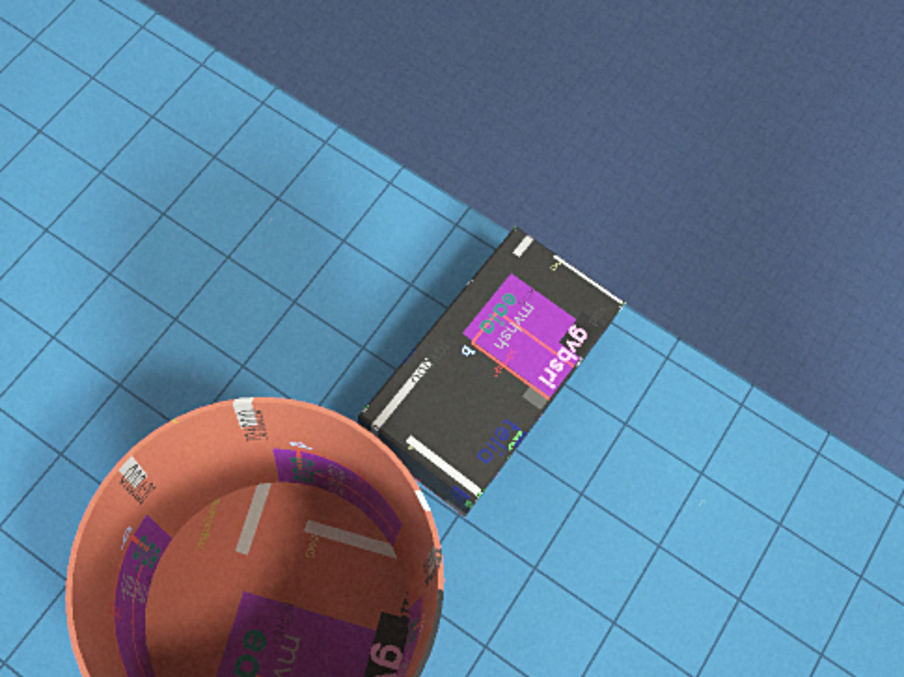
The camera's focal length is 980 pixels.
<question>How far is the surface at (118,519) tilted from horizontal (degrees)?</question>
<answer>90</answer>
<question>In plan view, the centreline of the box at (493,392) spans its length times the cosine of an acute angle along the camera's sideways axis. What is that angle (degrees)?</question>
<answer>53</answer>
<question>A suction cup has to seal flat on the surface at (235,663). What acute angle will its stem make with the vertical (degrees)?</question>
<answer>0</answer>
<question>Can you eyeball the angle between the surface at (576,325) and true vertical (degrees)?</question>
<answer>90</answer>
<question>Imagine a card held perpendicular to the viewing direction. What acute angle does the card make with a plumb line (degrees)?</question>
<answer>68</answer>
